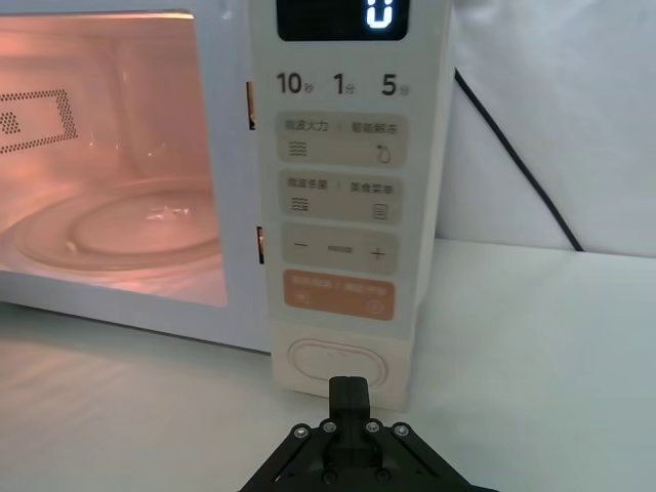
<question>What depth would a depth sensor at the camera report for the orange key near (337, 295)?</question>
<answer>0.212 m</answer>
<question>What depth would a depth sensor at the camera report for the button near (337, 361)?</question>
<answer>0.232 m</answer>
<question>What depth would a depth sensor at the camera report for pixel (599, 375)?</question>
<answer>0.287 m</answer>
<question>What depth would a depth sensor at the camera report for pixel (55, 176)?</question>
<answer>0.459 m</answer>
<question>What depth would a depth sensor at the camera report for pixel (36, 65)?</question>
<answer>0.418 m</answer>
